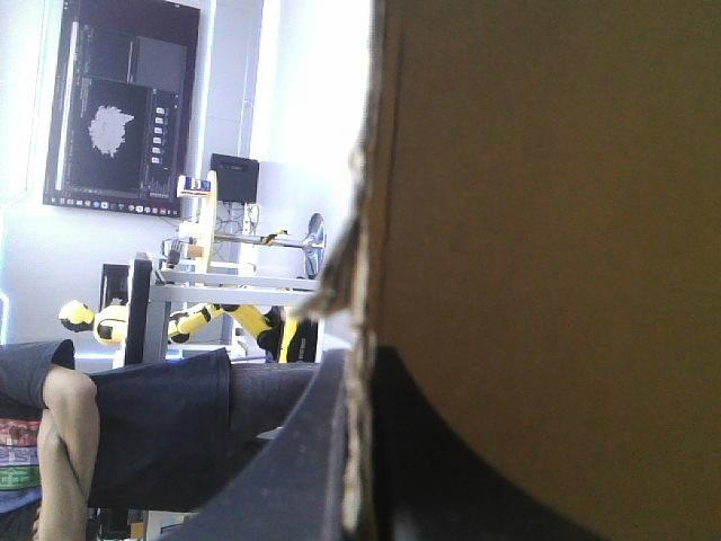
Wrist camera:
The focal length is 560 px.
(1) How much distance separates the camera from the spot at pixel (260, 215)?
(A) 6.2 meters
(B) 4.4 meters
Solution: (B) 4.4 meters
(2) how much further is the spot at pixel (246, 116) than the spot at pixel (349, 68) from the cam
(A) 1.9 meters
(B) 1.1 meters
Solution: (A) 1.9 meters
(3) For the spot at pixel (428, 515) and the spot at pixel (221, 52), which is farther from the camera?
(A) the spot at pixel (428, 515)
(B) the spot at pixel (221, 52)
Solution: (B) the spot at pixel (221, 52)
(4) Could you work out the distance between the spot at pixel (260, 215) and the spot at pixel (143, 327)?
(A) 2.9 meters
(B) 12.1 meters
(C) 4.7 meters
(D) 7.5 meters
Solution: (A) 2.9 meters
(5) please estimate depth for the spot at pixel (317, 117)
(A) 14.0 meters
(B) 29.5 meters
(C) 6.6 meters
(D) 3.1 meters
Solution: (D) 3.1 meters
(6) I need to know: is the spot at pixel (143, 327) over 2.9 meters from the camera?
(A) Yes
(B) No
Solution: (B) No
